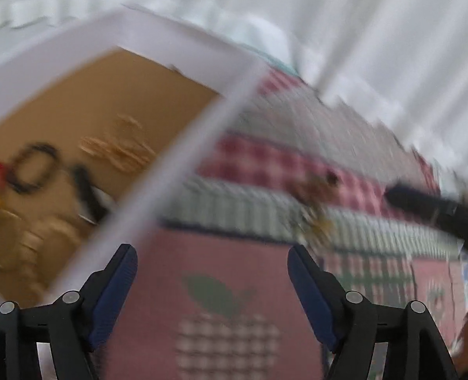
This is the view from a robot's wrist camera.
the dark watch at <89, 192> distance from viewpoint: 23 cm
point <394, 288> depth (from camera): 33 cm
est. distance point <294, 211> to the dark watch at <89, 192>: 26 cm
